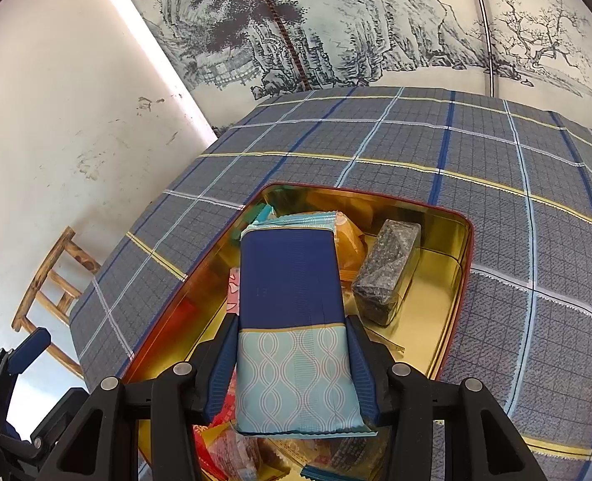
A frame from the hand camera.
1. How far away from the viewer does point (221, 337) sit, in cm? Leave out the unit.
9.6
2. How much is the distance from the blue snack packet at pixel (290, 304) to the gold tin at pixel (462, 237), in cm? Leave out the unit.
12.3
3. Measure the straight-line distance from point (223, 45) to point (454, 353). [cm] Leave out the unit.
88.1
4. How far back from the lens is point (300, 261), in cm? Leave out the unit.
13.2
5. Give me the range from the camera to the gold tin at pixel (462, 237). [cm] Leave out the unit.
14.6
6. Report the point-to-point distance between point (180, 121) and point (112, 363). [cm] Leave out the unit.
97.6
